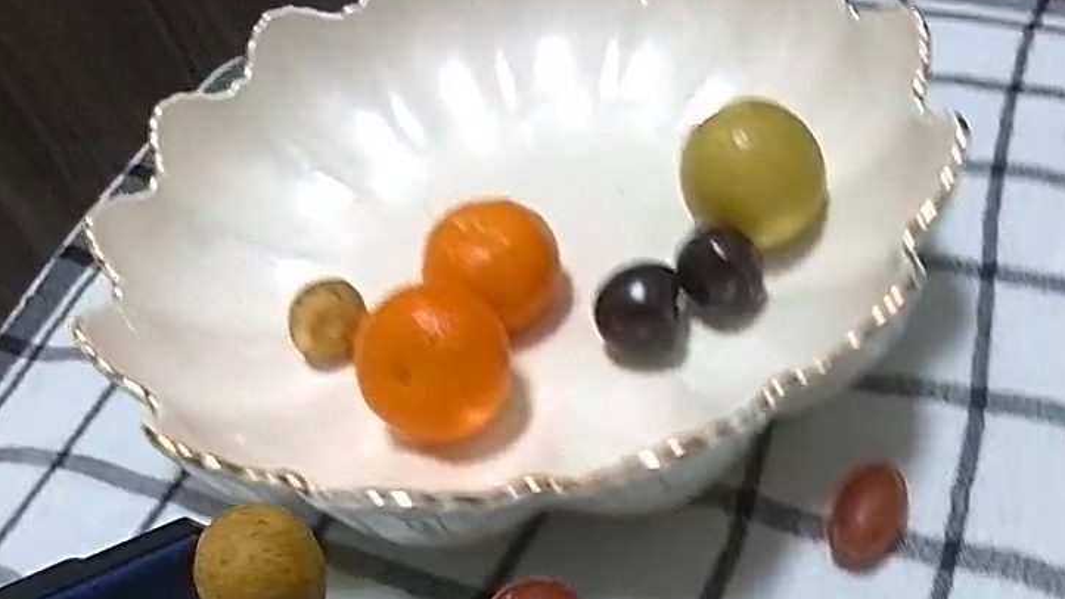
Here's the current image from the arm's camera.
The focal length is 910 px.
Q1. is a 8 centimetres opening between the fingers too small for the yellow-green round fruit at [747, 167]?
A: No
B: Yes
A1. A: No

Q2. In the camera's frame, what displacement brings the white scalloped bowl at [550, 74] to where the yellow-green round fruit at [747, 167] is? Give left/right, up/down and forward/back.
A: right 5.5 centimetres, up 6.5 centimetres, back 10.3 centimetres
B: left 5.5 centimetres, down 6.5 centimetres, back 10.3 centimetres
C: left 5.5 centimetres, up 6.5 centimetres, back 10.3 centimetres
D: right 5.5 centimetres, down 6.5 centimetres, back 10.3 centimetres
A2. D: right 5.5 centimetres, down 6.5 centimetres, back 10.3 centimetres

